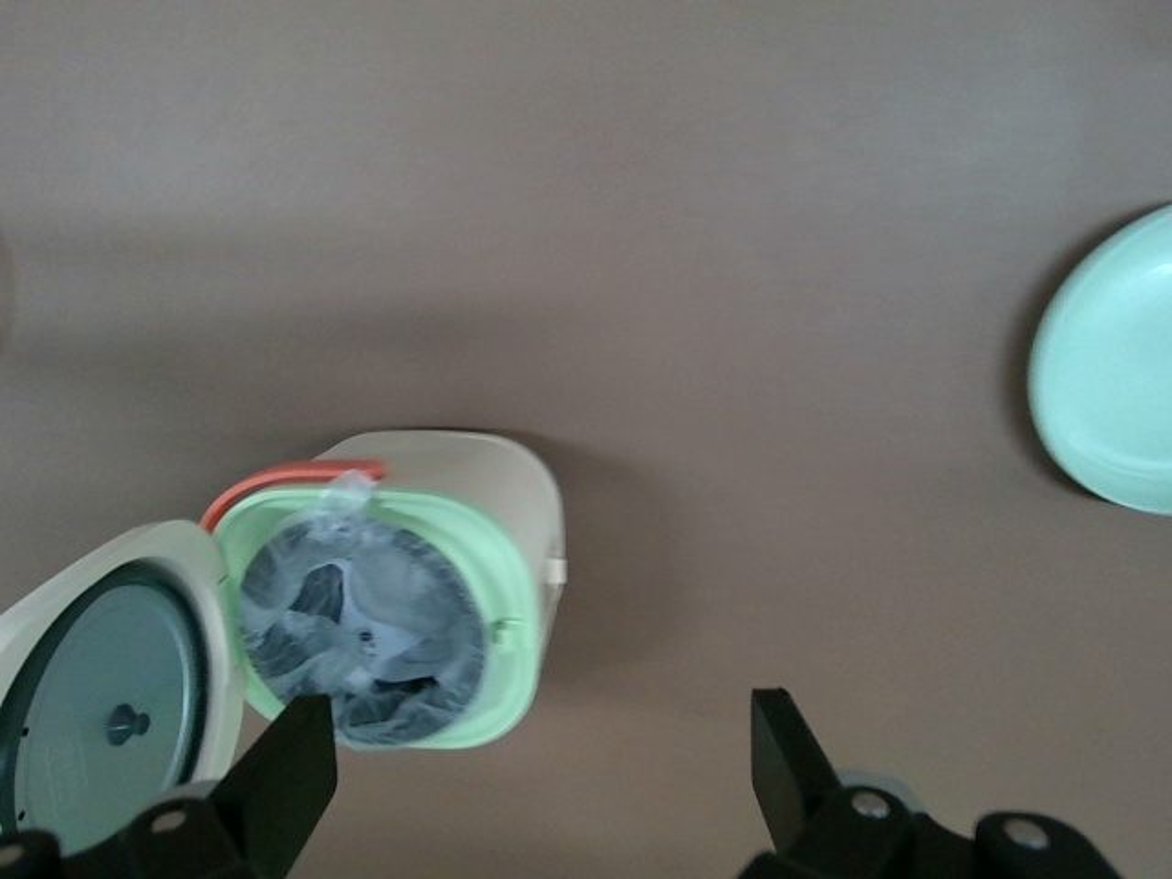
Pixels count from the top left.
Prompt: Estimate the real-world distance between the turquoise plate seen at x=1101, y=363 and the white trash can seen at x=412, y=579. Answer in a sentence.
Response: Going straight from the turquoise plate seen at x=1101, y=363 to the white trash can seen at x=412, y=579 covers 17.4 inches.

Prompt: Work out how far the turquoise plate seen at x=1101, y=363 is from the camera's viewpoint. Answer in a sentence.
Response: The turquoise plate seen at x=1101, y=363 lies at roughly 17.5 inches from the camera.

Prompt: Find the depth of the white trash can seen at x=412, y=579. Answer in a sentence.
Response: The photo places the white trash can seen at x=412, y=579 at a depth of 14.2 inches.

